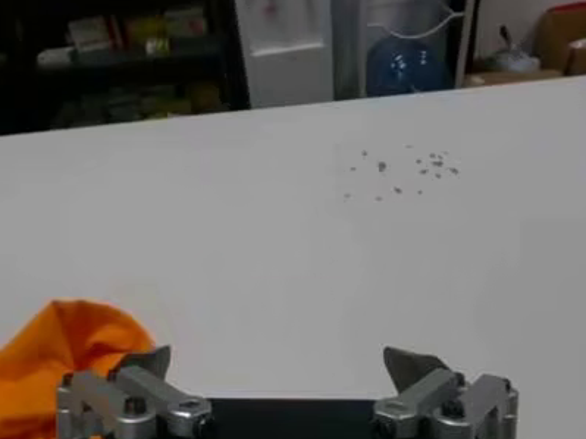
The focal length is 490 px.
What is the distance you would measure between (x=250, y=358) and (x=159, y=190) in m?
0.245

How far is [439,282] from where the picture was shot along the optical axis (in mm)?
394

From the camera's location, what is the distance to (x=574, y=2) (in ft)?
6.406

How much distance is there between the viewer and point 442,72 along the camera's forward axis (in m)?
1.689

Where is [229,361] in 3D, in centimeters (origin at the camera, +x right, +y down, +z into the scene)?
(-4.7, 10.6, 35.1)

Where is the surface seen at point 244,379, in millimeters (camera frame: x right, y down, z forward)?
(-35, 115, 340)

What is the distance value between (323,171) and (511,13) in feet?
5.970

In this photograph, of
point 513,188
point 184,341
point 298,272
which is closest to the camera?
point 184,341

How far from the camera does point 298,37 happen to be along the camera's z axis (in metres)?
1.620

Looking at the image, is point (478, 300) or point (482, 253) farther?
point (482, 253)

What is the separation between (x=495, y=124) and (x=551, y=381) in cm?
31.8

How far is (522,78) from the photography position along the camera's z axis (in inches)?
67.37

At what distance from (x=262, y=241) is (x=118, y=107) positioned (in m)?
1.743

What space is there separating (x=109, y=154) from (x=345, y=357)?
0.398m

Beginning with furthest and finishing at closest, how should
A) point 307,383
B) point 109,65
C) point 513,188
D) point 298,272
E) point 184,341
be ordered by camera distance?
point 109,65 > point 513,188 > point 298,272 > point 184,341 > point 307,383

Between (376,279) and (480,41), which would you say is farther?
(480,41)

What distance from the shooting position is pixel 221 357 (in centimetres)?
35.5

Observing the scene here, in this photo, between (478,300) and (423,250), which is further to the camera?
(423,250)

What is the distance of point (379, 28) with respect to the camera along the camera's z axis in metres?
1.693

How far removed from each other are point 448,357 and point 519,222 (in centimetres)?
16.0

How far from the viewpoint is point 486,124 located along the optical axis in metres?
0.558

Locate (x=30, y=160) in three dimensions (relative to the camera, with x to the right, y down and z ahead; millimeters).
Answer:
(-336, -75, 594)

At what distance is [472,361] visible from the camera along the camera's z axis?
0.339 meters
